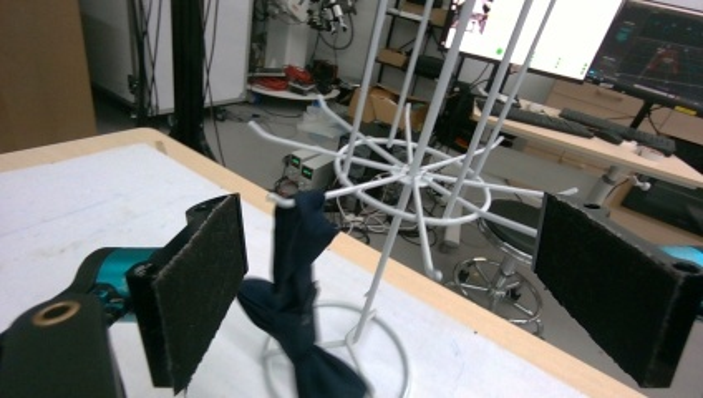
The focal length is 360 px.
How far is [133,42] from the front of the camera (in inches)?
72.52

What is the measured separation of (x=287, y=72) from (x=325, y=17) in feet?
1.626

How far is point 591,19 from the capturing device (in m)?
1.382

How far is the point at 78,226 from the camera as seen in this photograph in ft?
1.357

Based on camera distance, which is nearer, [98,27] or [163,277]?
[163,277]

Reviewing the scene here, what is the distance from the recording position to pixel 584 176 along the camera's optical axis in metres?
1.606

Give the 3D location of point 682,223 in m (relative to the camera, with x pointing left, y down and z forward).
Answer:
(-1.894, 0.140, 2.046)

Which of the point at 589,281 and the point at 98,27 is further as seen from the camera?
the point at 98,27

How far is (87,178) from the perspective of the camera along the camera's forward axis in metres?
0.497

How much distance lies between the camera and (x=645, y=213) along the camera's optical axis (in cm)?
211.4

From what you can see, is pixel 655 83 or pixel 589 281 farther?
pixel 655 83

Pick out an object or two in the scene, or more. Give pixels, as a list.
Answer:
- white wire rack [410,178]
- dark blue fabric bow tie [299,307]

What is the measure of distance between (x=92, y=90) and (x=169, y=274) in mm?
2645

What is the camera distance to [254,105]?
2.786 metres

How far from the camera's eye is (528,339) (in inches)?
16.94

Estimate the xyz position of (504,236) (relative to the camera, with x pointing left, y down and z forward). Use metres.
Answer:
(-0.456, 0.112, 1.067)

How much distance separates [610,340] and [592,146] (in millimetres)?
1453

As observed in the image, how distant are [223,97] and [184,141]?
1.231 metres
